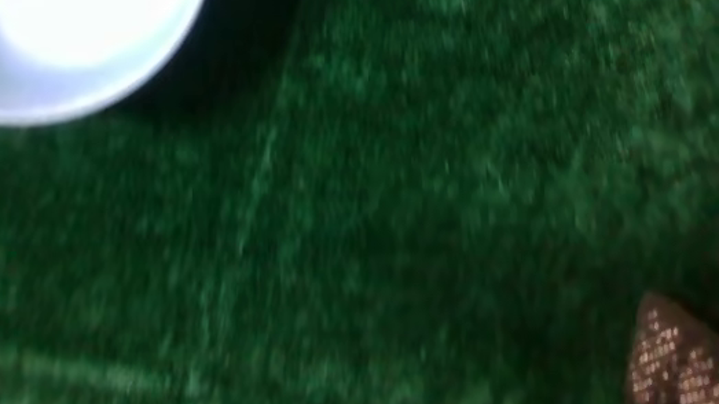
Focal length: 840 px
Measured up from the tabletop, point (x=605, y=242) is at 0 millimeters.
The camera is 287 millimeters above the tabletop.
